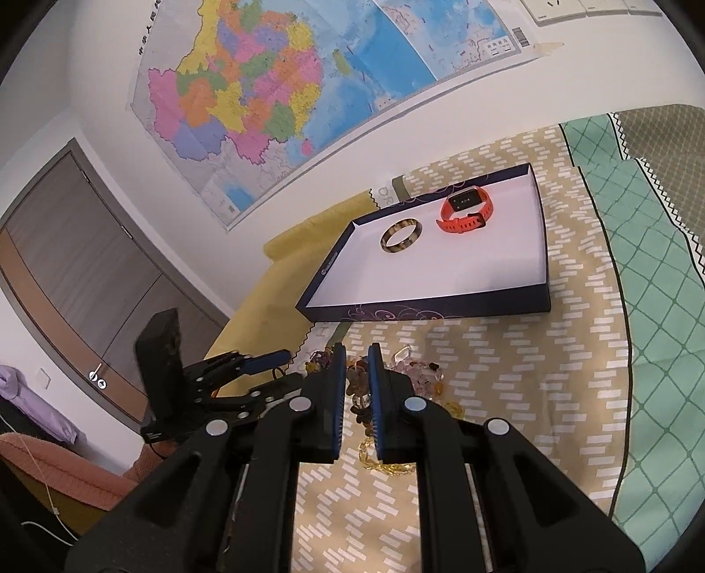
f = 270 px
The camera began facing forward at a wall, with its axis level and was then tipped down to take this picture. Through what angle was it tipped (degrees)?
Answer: approx. 29°
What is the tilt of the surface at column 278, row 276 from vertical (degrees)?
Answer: approx. 90°
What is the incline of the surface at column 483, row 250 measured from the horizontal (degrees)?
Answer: approx. 2°
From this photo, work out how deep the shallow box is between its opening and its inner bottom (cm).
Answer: approx. 2.6 cm
